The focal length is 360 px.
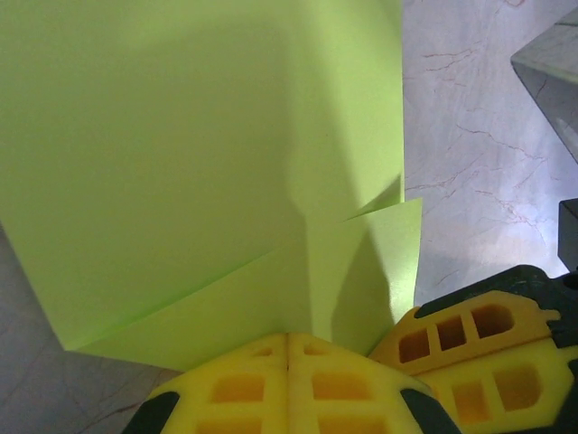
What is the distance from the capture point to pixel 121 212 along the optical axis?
64mm

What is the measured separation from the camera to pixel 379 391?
63 millimetres

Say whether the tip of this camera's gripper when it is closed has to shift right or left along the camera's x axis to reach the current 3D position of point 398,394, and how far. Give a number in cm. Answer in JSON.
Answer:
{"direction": "right", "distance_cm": 1.9}

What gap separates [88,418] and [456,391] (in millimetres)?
83

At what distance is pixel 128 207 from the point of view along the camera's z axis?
6.4cm

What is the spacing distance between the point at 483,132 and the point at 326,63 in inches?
3.59

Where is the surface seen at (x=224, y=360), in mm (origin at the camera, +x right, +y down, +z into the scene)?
(-13, 30, 75)

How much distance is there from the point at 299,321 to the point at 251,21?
73 mm

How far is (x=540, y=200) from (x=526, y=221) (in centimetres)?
1.9

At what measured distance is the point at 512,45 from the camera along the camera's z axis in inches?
5.79

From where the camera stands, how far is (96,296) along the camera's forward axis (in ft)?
0.207

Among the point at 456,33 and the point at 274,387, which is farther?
the point at 456,33

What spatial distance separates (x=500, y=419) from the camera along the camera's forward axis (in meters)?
0.076

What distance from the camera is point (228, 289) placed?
0.079 meters

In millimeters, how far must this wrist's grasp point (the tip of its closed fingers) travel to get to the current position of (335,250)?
30

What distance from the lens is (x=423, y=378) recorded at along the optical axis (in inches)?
3.78

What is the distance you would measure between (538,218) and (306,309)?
0.585 ft

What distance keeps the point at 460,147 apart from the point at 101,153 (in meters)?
0.125

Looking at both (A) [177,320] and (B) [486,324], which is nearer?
(A) [177,320]

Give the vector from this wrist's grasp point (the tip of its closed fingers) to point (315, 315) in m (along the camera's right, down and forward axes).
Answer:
(0.008, -0.008, 0.006)

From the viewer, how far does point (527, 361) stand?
82 millimetres

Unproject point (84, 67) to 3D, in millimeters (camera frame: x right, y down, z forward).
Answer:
(-32, -24, 57)

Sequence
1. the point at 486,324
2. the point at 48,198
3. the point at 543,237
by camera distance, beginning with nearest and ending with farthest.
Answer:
the point at 48,198
the point at 486,324
the point at 543,237

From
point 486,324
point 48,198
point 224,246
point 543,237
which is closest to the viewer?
point 48,198

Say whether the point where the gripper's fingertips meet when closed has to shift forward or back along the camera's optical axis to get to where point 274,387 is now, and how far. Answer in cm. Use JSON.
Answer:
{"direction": "back", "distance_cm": 2.8}

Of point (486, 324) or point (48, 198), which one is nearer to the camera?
point (48, 198)

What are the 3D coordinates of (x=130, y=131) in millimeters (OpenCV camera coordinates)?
(-27, -15, 63)
